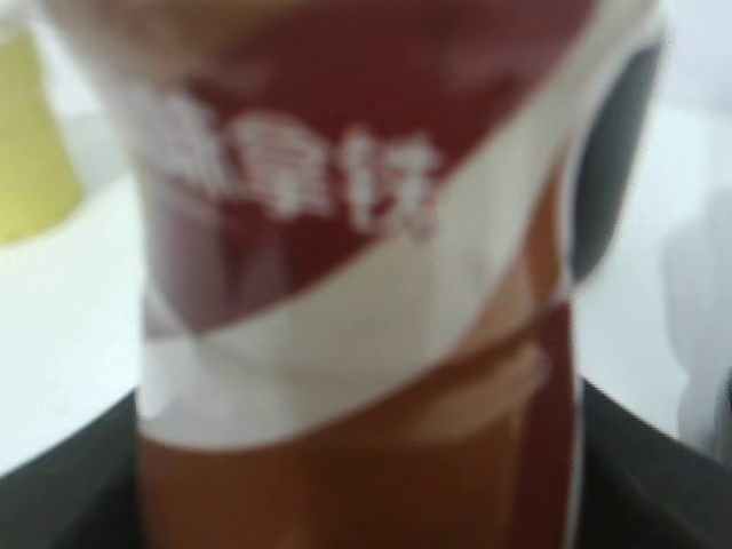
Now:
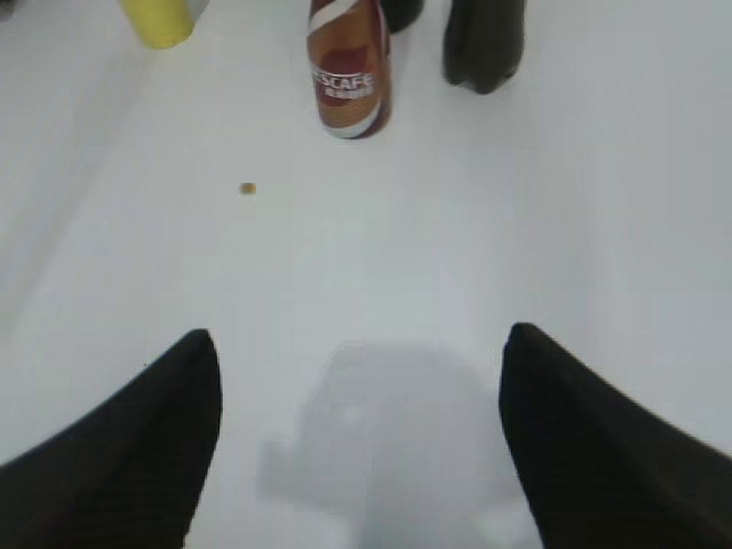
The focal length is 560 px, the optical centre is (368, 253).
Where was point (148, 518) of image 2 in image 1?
on the gripper
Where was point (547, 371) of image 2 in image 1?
on the gripper
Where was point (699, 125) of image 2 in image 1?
out of view
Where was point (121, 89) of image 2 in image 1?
out of view
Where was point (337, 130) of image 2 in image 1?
out of view
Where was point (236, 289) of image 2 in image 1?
out of view
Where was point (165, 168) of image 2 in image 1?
out of view
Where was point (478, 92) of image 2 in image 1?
out of view
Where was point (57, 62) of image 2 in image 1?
out of view
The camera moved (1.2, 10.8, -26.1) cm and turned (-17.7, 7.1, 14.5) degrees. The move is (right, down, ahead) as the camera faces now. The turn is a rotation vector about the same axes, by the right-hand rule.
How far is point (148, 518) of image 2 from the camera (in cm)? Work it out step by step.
Same point in image 1: it moves with the camera, so can't triangulate
Depth ≈ 8.5 cm
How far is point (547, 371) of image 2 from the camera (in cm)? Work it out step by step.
Same point in image 1: it moves with the camera, so can't triangulate
Depth ≈ 9.7 cm
